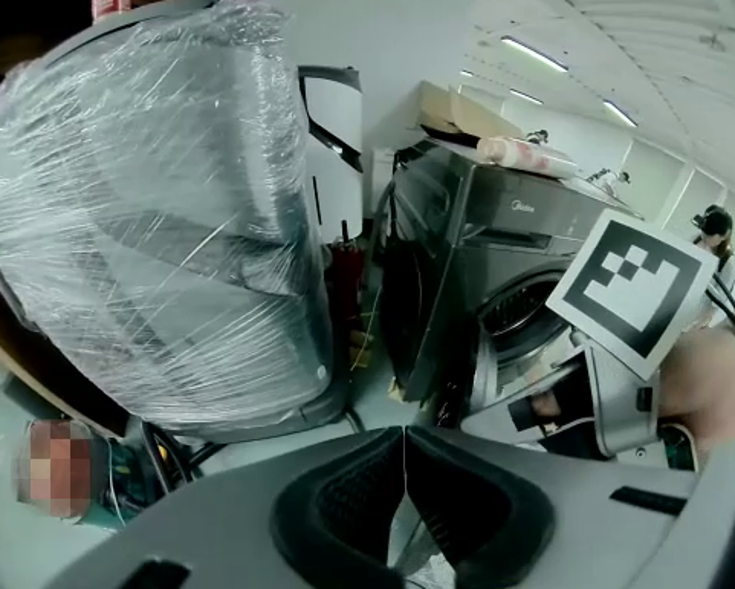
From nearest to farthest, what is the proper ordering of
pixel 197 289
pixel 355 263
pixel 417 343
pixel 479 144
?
pixel 479 144 < pixel 197 289 < pixel 417 343 < pixel 355 263

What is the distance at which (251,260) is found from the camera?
0.355 m

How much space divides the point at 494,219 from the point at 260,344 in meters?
0.482

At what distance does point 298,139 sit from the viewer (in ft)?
1.138

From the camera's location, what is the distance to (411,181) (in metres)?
0.580

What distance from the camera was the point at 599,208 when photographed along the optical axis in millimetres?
318

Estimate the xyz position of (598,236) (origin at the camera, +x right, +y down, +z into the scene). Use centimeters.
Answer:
(11.4, -3.3, 8.2)

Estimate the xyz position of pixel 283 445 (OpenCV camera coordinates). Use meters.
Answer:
(-0.321, 0.542, 0.725)

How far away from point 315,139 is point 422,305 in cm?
84.9

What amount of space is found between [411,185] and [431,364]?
0.504m

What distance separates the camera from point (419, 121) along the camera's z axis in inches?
47.71

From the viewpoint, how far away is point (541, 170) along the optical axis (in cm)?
28.7

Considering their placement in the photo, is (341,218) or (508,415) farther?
(341,218)

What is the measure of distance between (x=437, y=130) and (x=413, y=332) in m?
0.550

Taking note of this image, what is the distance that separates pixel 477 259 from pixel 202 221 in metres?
0.440

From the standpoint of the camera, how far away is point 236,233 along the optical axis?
0.323 meters

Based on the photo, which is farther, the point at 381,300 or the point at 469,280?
the point at 381,300

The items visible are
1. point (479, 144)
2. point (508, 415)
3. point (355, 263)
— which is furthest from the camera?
point (355, 263)

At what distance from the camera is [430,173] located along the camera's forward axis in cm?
45.3

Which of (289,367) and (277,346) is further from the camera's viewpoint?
(289,367)

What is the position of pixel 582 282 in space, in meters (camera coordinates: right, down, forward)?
(0.105, -0.009, 0.086)

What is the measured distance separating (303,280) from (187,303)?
0.692 feet

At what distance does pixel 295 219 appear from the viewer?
15.72 inches
